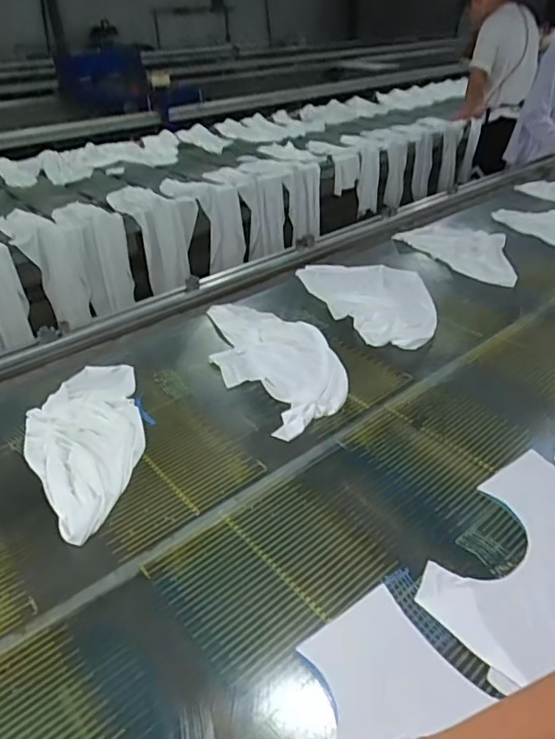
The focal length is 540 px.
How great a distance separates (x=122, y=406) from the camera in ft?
3.471

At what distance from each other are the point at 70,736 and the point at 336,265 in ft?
3.982

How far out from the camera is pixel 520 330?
1.267 m

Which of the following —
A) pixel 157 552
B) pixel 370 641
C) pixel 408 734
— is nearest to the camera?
pixel 408 734

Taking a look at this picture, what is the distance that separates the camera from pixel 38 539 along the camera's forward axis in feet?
2.648

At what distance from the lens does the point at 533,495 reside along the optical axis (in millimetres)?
866

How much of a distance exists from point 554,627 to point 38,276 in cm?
177.8

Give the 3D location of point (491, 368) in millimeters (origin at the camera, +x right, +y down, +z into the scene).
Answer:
(453, -2, 1143)

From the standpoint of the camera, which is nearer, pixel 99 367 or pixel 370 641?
pixel 370 641

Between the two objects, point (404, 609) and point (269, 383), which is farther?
point (269, 383)

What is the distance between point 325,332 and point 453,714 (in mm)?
805

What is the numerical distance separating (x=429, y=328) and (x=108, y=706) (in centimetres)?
96.9

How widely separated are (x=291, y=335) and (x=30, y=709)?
2.746ft

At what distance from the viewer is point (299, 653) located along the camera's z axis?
66.8 cm

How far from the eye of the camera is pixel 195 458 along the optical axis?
3.101ft

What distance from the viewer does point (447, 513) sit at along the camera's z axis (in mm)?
843

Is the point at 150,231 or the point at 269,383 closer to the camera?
the point at 269,383

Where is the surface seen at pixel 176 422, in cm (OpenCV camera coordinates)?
(-19.4, 10.2, 103.2)

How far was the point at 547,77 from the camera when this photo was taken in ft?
7.892

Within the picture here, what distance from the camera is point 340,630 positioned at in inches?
27.15

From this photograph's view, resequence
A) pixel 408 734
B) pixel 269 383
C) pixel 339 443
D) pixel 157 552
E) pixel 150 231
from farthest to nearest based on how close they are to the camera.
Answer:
1. pixel 150 231
2. pixel 269 383
3. pixel 339 443
4. pixel 157 552
5. pixel 408 734

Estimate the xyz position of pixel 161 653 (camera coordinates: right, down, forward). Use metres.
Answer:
(-0.143, 0.352, 0.668)

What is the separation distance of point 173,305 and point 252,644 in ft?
2.942
